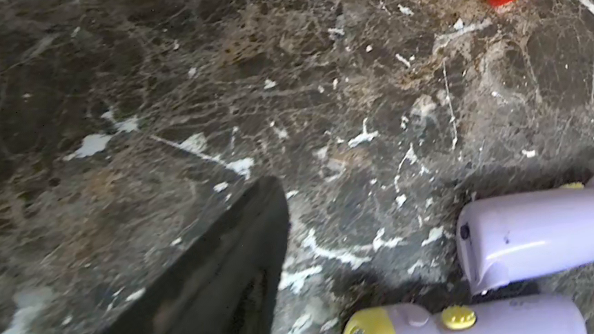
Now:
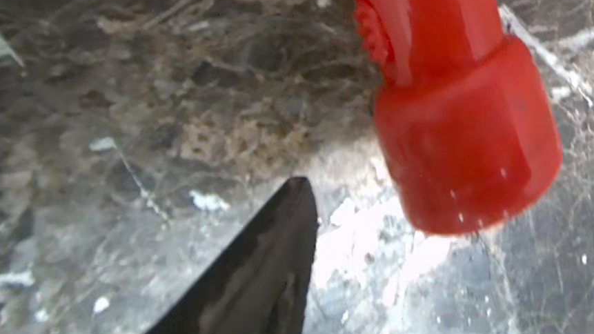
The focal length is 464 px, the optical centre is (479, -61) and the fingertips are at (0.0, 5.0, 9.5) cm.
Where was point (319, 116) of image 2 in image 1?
out of view
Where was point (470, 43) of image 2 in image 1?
out of view
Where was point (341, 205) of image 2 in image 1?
[457, 21]
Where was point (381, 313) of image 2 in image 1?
[479, 74]
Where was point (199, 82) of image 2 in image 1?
out of view
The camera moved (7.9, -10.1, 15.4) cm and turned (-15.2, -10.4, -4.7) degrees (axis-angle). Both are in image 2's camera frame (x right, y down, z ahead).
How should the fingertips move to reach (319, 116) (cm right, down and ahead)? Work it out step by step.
Match in image 1: out of view, so can't triangulate
Depth by eye: about 13.4 cm
Right of the camera: about -4.6 cm
Down from the camera: about 4.8 cm
Offset = (right, down, depth) - fingertips = (-4.6, 4.8, 13.4) - (0.0, 5.0, 9.5) = (-4.6, -0.2, 3.9) cm
Would closing now pinch that exact spot? no
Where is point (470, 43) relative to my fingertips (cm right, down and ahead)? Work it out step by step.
Match in image 1: out of view, so can't triangulate
Depth by eye: about 11.3 cm
Right of the camera = (x - centre x) * depth / focal length = (470 - 479) * 11.3 / 464 = -0.2 cm
Down from the camera = (y - centre y) * depth / focal length = (43 - (-61)) * 11.3 / 464 = 2.5 cm
Offset = (right, down, depth) - fingertips = (-0.2, 2.5, 11.3) - (0.0, 5.0, 9.5) = (-0.2, -2.5, 1.8) cm
Would closing now pinch that exact spot? no
